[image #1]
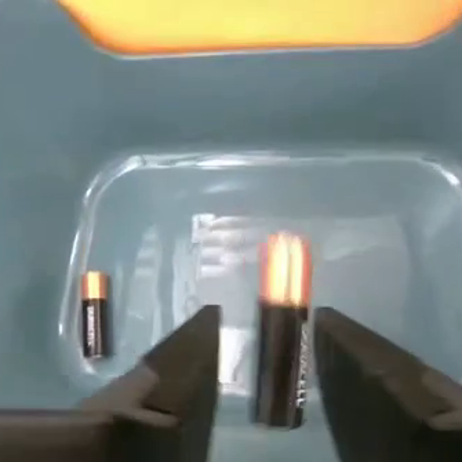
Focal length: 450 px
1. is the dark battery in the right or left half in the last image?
left
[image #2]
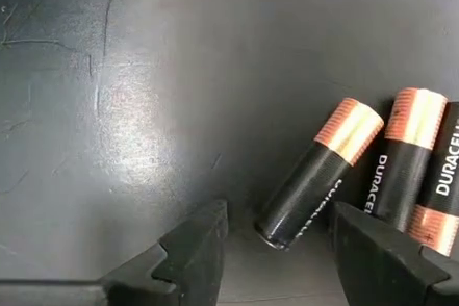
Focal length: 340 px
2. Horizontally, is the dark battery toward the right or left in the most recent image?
right
